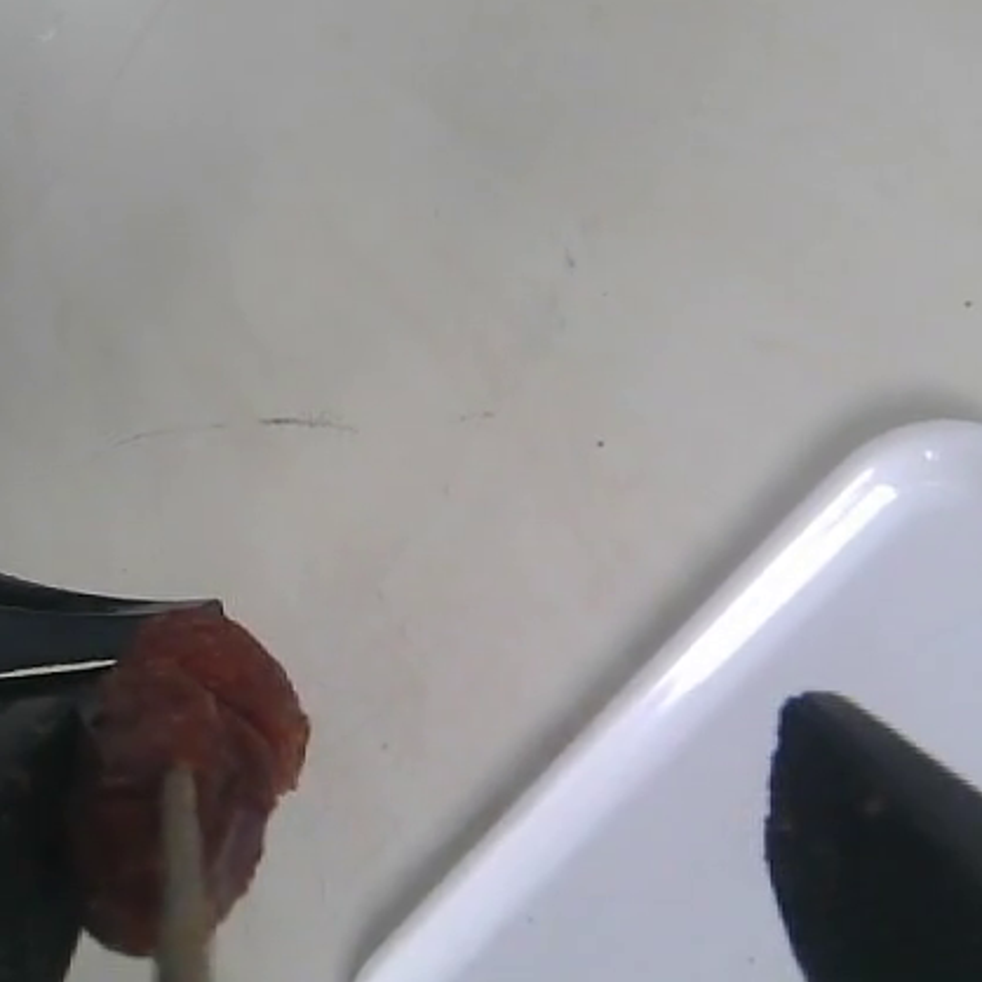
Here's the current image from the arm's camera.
Projected onto the approach axis, the distance from the fingertips to the white tray at (952, 586) comes to 147 millimetres.
To grasp the white tray at (952, 586), the jaws have to slide right.
